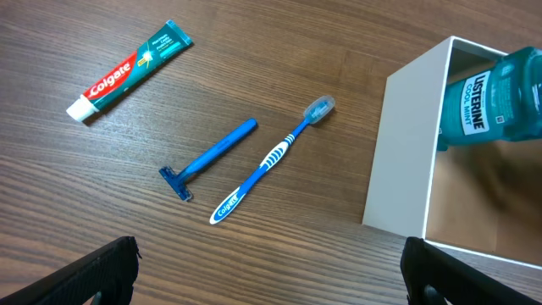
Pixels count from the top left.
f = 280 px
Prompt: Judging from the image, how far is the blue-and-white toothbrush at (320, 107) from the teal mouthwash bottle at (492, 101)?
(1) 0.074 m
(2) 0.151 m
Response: 2

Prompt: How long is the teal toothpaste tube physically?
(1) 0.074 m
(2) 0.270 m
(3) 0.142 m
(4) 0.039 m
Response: 3

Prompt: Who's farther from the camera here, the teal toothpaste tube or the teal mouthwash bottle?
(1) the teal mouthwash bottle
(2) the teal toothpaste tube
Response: 2

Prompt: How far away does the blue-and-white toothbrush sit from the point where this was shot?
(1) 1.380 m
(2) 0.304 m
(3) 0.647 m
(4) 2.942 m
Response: 2

